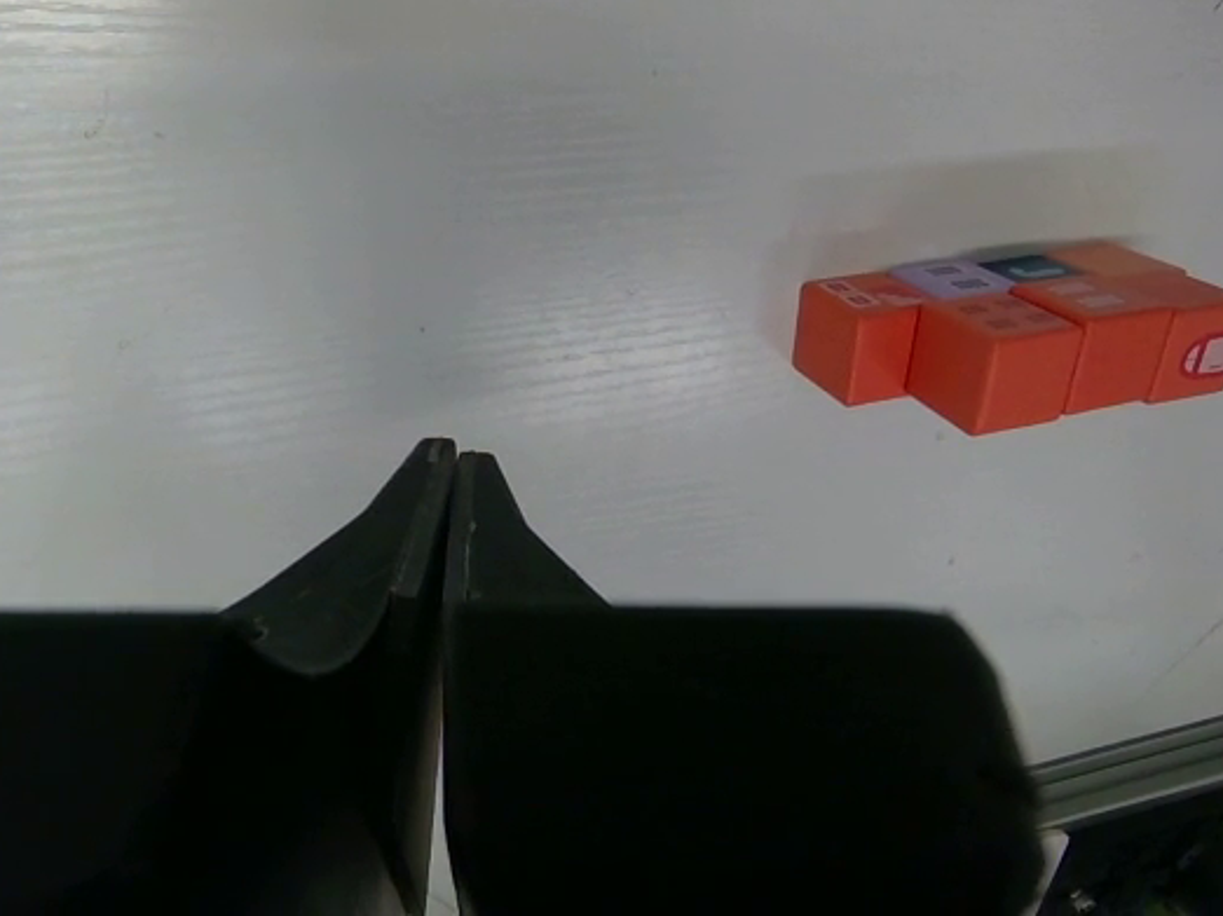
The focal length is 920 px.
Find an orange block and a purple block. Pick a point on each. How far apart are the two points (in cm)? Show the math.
Orange block: pixel (996, 359), depth ≈ 24.1 cm
Purple block: pixel (940, 277), depth ≈ 28.4 cm
Gap across the image ≈ 2.6 cm
Depth gap = 28.4 − 24.1 = 4.3 cm
Straight-line distance = √(gap across the image² + depth gap²) = √(2.6² + 4.3²) = 5.0 cm
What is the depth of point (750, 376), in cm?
29.6
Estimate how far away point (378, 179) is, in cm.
23.8
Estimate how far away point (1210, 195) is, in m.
0.32
